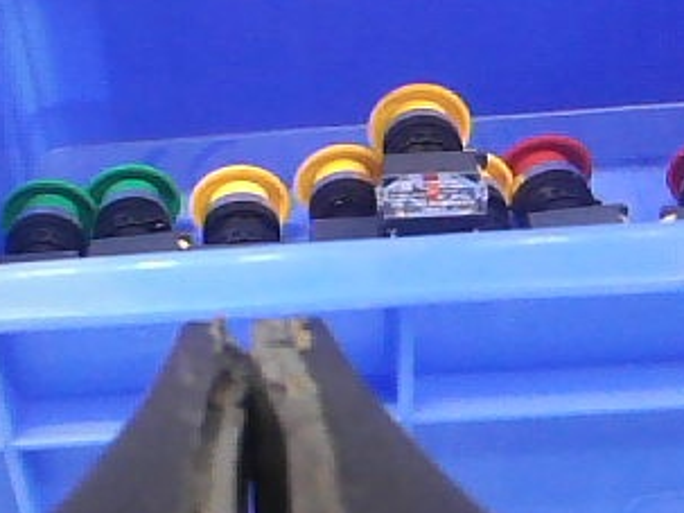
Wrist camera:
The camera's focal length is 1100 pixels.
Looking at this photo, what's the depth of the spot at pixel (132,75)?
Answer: 483mm
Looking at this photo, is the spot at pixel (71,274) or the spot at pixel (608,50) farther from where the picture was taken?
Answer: the spot at pixel (608,50)
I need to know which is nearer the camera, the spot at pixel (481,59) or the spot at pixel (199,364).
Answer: the spot at pixel (199,364)
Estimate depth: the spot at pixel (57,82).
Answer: 479mm
